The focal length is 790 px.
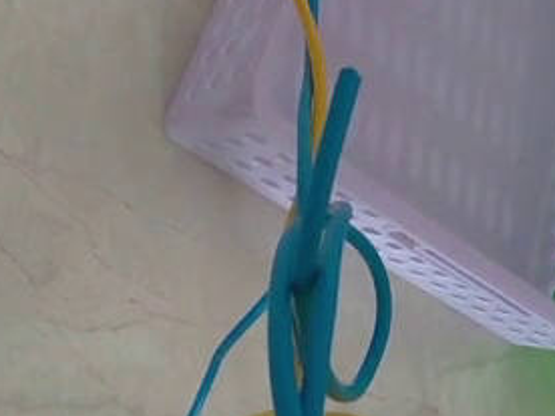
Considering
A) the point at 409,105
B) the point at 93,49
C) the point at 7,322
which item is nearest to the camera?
the point at 7,322

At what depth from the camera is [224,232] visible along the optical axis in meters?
0.326

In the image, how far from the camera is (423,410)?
1.268 feet

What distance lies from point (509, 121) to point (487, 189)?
1.76 inches

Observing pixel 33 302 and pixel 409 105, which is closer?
pixel 33 302

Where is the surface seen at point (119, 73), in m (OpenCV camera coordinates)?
(-0.061, -0.052, 0.303)

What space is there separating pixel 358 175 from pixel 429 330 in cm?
15.6

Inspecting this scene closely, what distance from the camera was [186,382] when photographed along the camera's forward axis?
31.2 centimetres

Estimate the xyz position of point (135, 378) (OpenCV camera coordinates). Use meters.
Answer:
(-0.053, 0.063, 0.300)

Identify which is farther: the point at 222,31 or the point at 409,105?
the point at 409,105

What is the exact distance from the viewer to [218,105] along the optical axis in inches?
10.61

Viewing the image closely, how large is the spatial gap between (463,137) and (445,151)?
1.6cm

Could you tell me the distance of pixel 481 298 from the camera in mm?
357

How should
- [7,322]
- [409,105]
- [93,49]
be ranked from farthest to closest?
[409,105]
[93,49]
[7,322]

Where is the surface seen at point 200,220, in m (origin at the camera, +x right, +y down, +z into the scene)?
(-0.031, 0.004, 0.320)

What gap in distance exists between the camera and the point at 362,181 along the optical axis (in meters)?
0.262

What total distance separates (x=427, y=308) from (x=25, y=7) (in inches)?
9.16

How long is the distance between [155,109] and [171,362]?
99mm

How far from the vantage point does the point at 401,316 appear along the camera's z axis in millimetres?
381

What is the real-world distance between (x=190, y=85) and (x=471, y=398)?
222mm

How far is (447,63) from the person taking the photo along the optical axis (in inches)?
16.19

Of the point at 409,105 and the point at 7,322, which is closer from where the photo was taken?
the point at 7,322

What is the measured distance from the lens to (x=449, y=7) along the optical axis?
1.360 feet
